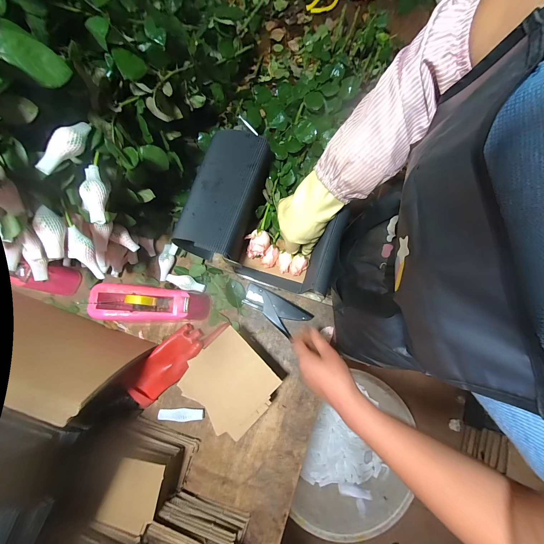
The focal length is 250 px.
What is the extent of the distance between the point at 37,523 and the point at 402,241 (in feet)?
1.489

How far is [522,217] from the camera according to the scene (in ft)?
0.523

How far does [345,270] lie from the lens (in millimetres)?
405

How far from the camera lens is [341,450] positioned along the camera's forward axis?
1.073m

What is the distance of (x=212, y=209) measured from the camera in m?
0.403

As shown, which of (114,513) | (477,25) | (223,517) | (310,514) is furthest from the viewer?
(310,514)

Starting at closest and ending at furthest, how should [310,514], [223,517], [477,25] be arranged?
[477,25] → [223,517] → [310,514]

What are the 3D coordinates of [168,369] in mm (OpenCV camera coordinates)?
(-217, 206, 533)

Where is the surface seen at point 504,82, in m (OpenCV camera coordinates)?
(0.161, -0.131, 0.176)

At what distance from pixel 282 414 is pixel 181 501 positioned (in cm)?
23.6

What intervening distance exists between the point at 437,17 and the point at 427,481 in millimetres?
513

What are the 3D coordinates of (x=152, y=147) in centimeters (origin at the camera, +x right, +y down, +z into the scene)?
(-19.5, -20.2, 41.2)

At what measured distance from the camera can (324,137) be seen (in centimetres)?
51.1

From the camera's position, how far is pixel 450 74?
275 mm

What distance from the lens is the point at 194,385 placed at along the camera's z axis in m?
0.464

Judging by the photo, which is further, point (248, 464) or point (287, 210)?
point (248, 464)

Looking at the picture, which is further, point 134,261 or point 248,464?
point 134,261

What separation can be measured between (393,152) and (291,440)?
1.808 feet

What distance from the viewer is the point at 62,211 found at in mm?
353

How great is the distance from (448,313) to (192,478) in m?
0.575

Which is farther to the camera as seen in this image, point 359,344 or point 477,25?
point 359,344

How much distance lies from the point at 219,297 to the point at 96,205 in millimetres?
297

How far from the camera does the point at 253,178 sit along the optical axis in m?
0.424
